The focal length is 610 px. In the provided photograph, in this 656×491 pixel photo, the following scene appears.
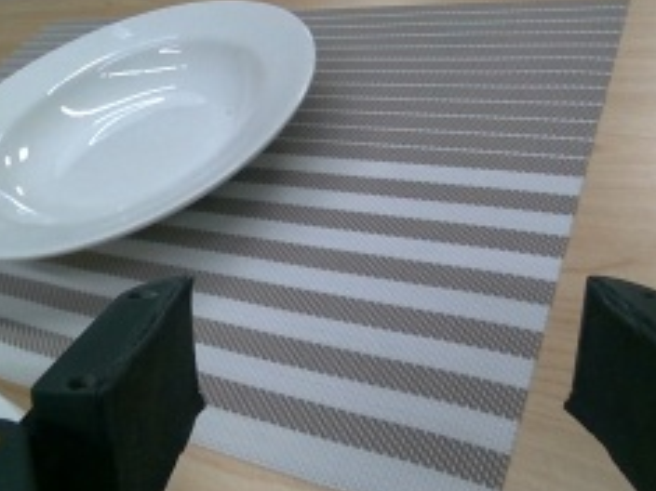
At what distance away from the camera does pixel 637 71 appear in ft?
0.928

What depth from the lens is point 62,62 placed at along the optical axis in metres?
0.373

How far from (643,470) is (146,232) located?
0.251 meters

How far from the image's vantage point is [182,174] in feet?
1.022

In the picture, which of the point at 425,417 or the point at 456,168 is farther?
the point at 456,168

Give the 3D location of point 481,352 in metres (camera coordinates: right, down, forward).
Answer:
(0.051, 0.036, 0.199)

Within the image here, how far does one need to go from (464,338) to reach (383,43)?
0.709 ft

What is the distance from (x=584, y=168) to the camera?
0.810ft

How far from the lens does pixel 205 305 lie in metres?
0.248

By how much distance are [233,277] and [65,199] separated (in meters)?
0.129

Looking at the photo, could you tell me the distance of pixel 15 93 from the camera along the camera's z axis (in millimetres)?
359

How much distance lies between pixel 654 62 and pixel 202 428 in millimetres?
257

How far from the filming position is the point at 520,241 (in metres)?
0.229

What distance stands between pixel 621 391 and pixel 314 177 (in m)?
0.216

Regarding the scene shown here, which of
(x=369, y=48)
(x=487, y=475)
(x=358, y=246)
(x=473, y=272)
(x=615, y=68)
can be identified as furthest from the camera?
(x=369, y=48)

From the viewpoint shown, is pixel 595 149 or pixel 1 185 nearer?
pixel 595 149

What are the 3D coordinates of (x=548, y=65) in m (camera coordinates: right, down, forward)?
(0.109, -0.089, 0.303)

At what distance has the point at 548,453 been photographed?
0.171 meters

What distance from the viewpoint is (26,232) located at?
0.880 ft

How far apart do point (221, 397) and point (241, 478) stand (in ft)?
0.107

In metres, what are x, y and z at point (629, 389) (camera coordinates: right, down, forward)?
(0.042, 0.020, 0.083)

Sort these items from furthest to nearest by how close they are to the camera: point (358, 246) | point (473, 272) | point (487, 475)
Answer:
point (358, 246)
point (473, 272)
point (487, 475)

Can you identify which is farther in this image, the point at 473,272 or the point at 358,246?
the point at 358,246
